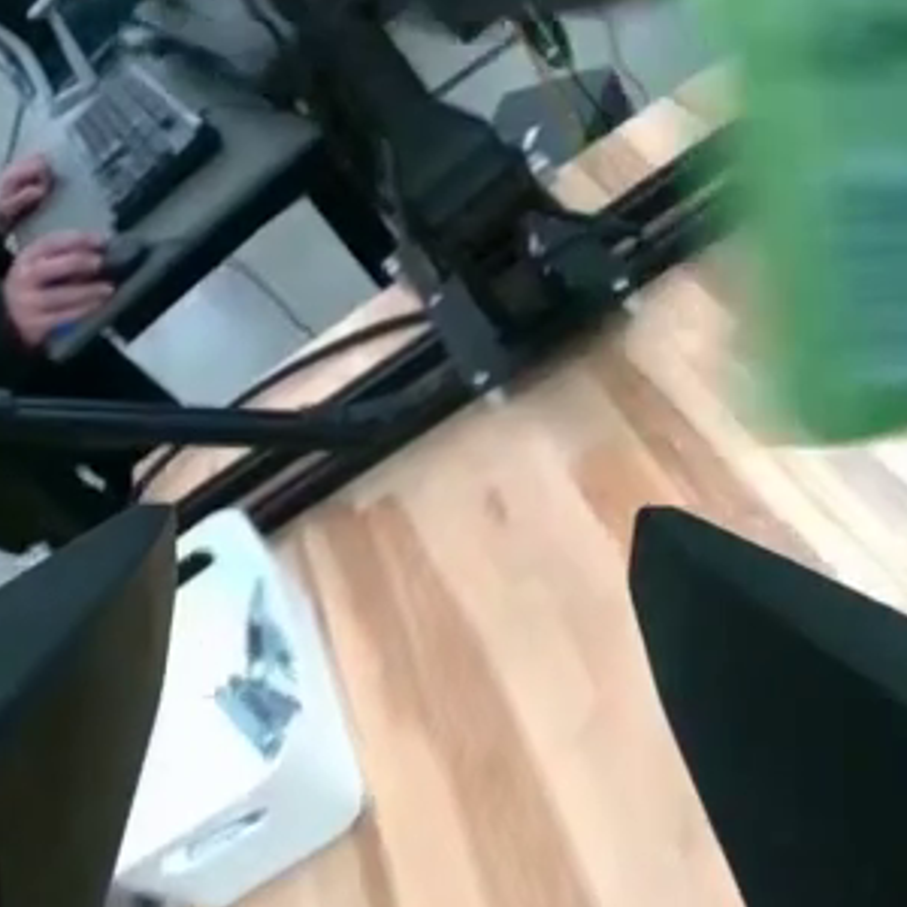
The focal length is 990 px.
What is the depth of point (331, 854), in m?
0.512
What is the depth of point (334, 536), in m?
0.671
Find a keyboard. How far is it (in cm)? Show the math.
Location: (140, 134)
Edges: (90, 176), (176, 100)
Apparent span = √((176 − 90)² + (176 − 100)²) = 115 px
Real span ≈ 14.1 cm
Distance = focal length × real span ÷ apparent span = 990 × 14.1 ÷ 115 = 121.4 cm
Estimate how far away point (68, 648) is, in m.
0.073
